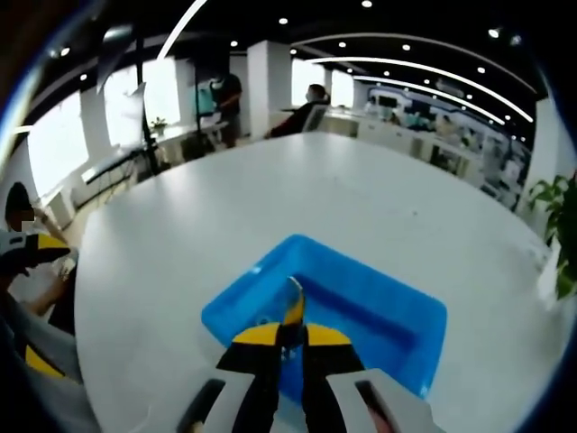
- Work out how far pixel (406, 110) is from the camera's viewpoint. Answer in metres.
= 3.54
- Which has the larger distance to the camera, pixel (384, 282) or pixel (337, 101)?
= pixel (337, 101)
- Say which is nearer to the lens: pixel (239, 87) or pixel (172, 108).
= pixel (239, 87)
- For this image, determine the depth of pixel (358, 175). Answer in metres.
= 0.47
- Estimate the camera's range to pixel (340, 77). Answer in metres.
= 4.18
